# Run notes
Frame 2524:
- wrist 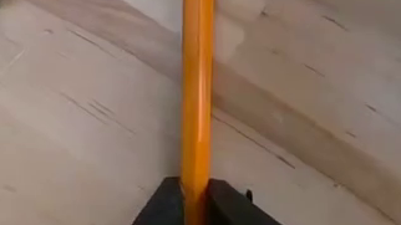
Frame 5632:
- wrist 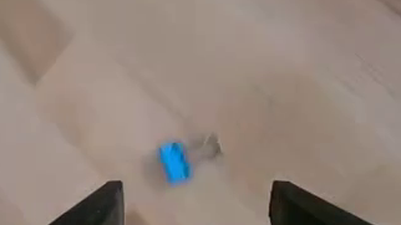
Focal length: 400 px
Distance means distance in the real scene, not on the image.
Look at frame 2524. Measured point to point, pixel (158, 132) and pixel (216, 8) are 33mm apart.
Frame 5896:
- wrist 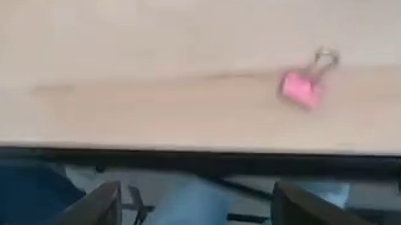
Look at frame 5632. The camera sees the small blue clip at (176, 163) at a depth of 164mm.
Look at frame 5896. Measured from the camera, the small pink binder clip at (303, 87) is 173mm away.
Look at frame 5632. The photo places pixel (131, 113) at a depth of 171mm.
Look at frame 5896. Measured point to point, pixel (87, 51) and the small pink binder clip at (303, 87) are 99mm apart.
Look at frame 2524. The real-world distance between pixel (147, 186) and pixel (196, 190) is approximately 13mm.
